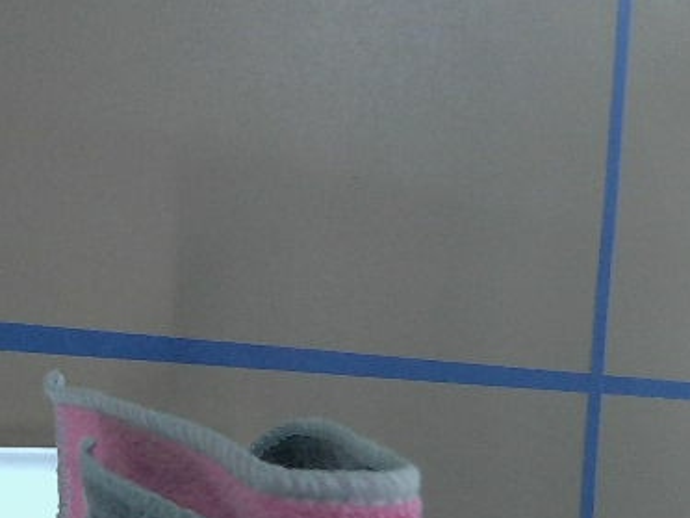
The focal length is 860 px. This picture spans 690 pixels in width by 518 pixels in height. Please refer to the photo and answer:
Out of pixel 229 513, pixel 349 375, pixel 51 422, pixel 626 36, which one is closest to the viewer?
pixel 229 513

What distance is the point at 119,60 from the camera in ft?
1.07

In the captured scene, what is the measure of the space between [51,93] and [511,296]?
237 millimetres

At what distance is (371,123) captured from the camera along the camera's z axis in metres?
0.39

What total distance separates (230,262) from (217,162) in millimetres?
40

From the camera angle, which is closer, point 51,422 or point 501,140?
point 51,422

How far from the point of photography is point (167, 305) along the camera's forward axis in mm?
332

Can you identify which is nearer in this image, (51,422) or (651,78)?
(51,422)

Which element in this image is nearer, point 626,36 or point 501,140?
point 501,140

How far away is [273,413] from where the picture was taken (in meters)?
0.35

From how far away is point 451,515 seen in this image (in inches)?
15.95

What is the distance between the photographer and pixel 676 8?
1.675ft

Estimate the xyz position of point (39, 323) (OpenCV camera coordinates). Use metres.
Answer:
(-0.110, 0.023, 0.304)

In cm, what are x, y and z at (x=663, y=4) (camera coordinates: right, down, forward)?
(17.8, -14.2, 50.4)

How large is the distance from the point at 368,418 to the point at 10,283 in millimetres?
165

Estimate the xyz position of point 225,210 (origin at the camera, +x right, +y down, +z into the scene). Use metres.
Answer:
(-0.048, -0.019, 0.348)

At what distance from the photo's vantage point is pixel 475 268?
420 millimetres

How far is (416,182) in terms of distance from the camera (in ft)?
1.32

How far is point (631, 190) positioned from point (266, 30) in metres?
0.23

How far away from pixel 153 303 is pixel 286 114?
99mm

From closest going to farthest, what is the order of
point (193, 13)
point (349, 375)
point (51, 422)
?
point (51, 422), point (193, 13), point (349, 375)

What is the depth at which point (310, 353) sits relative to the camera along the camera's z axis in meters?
0.37

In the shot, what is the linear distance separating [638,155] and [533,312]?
0.12 metres
